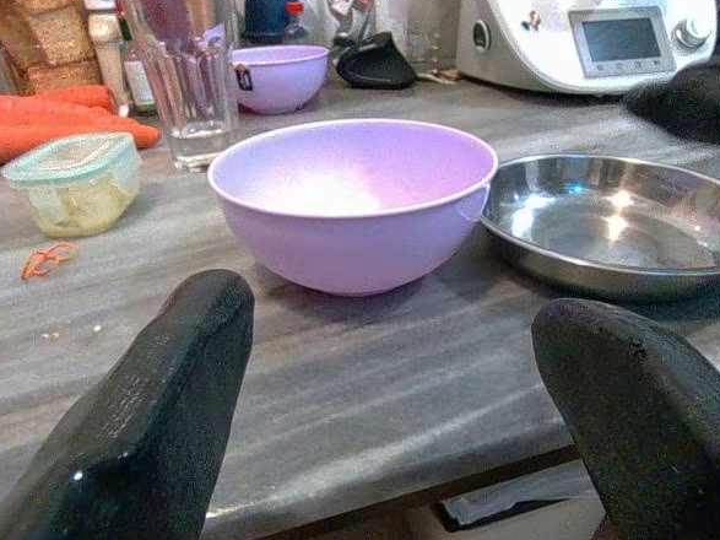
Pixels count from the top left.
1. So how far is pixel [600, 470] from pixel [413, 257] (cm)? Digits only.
14.2
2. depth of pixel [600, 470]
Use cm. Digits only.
8.1
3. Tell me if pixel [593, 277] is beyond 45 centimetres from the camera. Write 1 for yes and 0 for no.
0
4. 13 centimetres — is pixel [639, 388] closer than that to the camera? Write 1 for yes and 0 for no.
1
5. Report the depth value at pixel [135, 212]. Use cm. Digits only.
36.0
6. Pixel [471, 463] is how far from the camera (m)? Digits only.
0.176
